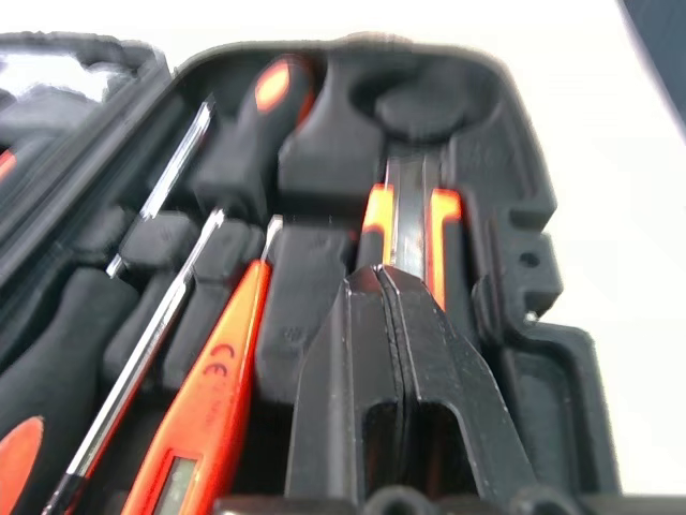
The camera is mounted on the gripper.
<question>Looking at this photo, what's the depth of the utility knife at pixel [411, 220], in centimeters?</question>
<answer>~12.3 cm</answer>
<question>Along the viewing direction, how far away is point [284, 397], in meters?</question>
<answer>~0.090 m</answer>
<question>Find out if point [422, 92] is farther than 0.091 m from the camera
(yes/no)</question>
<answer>yes</answer>
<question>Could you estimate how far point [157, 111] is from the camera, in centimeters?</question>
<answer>~16.1 cm</answer>
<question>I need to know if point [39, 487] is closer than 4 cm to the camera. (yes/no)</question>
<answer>no</answer>
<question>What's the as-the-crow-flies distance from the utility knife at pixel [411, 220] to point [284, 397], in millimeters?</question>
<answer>~61 mm</answer>
